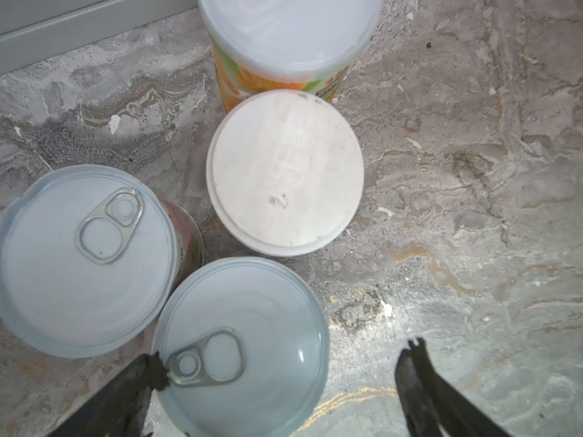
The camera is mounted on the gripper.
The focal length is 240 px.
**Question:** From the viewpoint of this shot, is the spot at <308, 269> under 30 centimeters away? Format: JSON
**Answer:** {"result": true}

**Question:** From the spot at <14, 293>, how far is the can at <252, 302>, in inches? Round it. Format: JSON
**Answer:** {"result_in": 4}

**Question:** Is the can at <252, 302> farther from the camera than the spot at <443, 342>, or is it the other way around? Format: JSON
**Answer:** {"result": "spot at <443, 342>"}

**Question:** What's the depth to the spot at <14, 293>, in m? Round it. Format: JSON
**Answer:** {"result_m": 0.09}

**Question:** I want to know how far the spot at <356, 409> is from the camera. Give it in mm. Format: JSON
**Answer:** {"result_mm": 166}

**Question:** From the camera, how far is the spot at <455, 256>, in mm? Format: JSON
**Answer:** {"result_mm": 190}

